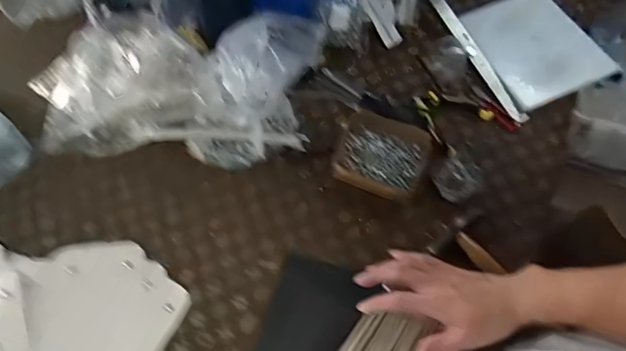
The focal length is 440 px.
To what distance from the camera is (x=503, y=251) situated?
673 millimetres

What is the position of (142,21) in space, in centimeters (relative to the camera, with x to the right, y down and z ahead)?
(-31.0, -28.2, 80.3)

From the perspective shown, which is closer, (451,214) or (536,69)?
(451,214)

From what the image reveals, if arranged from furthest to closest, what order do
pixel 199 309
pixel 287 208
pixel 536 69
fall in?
pixel 536 69, pixel 287 208, pixel 199 309

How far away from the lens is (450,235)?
68.0cm

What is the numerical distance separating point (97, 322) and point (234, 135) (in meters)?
0.35

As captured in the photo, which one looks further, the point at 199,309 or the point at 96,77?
the point at 96,77

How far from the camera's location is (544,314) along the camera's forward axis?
1.440 ft

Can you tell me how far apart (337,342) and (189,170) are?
0.37 metres

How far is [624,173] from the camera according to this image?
4.542 ft

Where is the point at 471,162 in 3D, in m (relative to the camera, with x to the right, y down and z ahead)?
(0.259, -0.021, 0.722)

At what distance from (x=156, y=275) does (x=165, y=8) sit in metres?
0.50

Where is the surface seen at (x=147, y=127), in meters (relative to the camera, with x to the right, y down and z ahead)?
(-0.279, -0.080, 0.743)

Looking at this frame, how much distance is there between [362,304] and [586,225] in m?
0.84

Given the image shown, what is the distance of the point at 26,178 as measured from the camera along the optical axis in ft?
2.44

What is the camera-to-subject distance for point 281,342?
0.59m

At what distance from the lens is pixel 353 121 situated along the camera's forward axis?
0.76 m

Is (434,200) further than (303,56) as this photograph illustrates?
No

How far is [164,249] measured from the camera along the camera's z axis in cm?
69.3

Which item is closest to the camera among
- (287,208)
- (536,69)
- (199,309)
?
(199,309)

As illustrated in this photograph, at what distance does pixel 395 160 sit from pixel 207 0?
41.7 centimetres

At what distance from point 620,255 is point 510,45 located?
0.60 meters

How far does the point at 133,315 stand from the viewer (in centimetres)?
63.1
